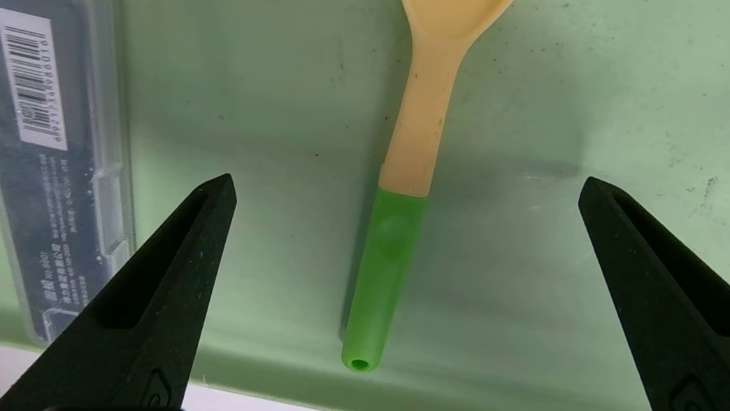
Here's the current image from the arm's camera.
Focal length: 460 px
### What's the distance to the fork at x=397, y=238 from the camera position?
About 138 mm

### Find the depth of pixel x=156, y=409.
About 63 mm

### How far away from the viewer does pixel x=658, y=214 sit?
About 147 mm

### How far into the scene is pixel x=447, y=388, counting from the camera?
About 182 mm

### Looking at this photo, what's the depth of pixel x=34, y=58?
About 129 mm

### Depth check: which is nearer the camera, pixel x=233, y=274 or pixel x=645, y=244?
Pixel x=645, y=244

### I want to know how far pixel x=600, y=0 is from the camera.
About 123 mm

